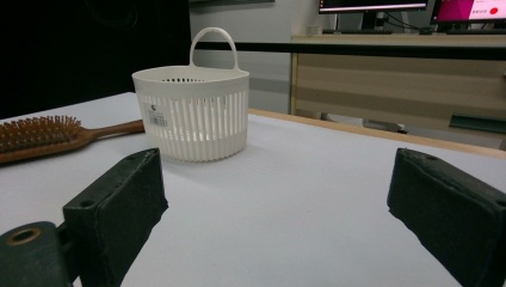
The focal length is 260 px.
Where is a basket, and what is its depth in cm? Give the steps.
Position in the image: (192, 114)
Edge pixels: (141, 110), (249, 85)
Size in pixels = sqrt((249 - 141)**2 + (110 - 85)**2) = 111 px
Real size ~ 13.8 cm
Depth = focal length * real size / size in pixels = 260 * 13.8 / 111 = 32.3 cm
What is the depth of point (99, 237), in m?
0.06
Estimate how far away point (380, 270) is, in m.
0.18
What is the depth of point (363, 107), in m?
1.40
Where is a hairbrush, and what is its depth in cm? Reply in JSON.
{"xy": [53, 136], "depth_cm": 34.9}
